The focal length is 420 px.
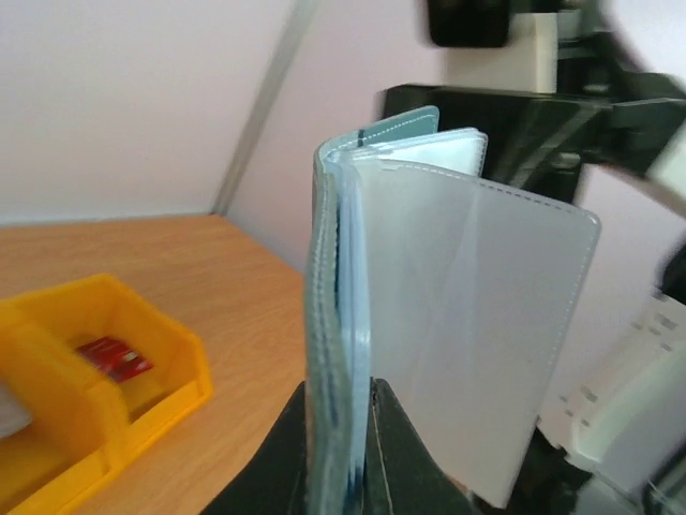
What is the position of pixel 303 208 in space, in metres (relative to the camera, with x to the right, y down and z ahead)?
(-0.078, -0.099, 0.913)

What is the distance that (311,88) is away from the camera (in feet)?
2.882

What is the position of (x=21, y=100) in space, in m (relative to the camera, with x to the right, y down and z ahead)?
(-0.414, -0.201, 0.542)

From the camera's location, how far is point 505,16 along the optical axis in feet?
0.574

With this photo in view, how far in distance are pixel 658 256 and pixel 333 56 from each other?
0.685 metres

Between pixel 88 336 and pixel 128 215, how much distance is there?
38.6 cm

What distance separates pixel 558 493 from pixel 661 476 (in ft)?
1.344

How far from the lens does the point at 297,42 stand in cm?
87.9

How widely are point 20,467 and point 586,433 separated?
20.36 inches

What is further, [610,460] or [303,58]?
[303,58]

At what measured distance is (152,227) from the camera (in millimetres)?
772

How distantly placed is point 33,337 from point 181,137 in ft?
1.767

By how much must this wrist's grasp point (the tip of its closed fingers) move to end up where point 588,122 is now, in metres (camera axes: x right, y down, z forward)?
(0.094, -0.084, 0.062)

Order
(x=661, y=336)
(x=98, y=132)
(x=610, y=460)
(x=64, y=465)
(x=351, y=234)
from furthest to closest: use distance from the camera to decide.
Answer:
(x=610, y=460), (x=98, y=132), (x=661, y=336), (x=64, y=465), (x=351, y=234)

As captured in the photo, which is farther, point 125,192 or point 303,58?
point 303,58

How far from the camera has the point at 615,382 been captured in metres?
0.425

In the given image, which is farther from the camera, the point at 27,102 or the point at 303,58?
the point at 303,58

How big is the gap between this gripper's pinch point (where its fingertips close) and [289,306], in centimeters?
67.3

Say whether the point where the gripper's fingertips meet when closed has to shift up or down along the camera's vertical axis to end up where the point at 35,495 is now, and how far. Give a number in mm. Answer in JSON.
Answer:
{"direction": "down", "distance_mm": 128}

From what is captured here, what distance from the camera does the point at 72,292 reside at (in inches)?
16.61

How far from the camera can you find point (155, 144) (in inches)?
29.86

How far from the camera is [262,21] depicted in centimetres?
80.5

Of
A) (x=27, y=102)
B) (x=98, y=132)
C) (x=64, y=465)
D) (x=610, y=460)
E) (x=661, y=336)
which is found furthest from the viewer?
(x=610, y=460)

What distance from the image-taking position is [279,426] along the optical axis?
71 mm

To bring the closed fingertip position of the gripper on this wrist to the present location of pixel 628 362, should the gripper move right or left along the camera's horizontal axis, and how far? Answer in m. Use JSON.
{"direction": "right", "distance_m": 0.293}

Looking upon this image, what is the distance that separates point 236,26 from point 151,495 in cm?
74.2

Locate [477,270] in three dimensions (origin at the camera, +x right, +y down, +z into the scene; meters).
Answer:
(0.046, 0.005, 0.138)
